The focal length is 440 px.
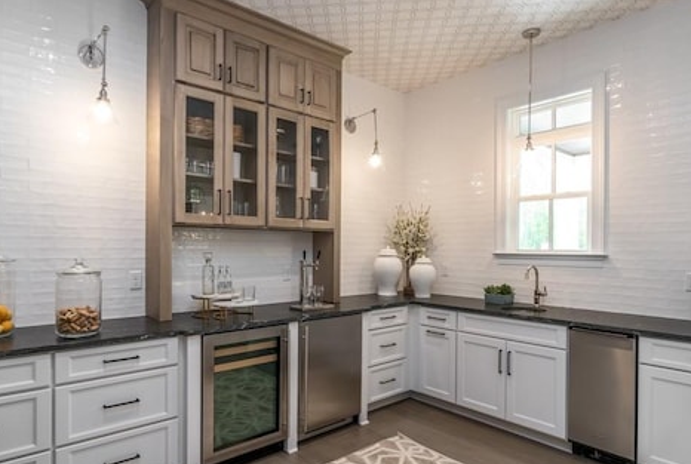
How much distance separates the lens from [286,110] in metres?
3.25

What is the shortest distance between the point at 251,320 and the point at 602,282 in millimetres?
2515

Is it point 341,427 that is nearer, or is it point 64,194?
point 64,194

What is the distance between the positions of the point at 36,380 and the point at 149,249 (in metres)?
1.03

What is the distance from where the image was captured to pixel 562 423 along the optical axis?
2840 millimetres

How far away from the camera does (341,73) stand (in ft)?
12.2

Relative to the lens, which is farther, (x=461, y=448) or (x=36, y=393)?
(x=461, y=448)

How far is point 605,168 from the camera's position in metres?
3.25

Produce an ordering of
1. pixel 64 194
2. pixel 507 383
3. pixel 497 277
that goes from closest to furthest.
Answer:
pixel 64 194 → pixel 507 383 → pixel 497 277

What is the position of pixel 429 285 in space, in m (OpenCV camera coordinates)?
(0.74, 0.48, 3.92)

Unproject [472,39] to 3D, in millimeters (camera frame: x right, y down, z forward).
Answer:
(984, -1499, 3488)

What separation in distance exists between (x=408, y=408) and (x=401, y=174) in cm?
229

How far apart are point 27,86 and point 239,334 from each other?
1837mm

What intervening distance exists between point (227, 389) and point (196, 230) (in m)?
1.13

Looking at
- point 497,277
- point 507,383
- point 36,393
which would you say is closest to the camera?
point 36,393

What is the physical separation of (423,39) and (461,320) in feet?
7.28

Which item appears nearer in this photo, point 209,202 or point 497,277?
point 209,202

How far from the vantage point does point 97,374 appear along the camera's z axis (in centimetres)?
213

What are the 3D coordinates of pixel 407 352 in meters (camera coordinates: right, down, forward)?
(0.52, 1.02, 3.70)

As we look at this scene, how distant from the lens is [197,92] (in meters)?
2.77

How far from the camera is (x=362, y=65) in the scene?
4.00 metres

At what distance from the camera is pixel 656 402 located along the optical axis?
2.47 m

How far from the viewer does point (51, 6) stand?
255 cm
